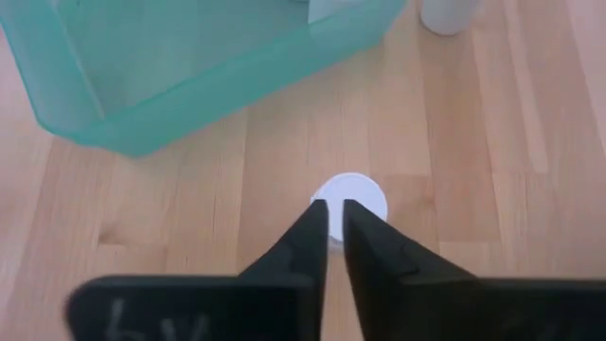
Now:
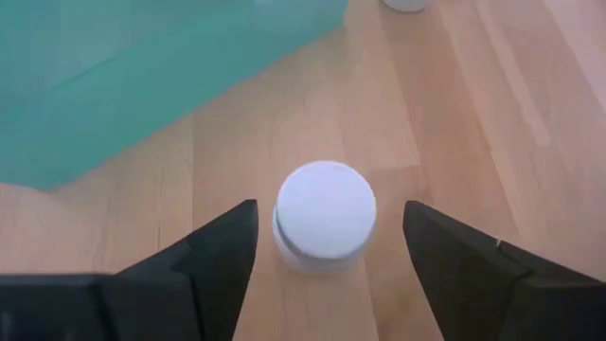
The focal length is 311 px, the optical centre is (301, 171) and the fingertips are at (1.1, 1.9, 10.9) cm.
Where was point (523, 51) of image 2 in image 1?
[542, 86]
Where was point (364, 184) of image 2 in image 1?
[378, 189]
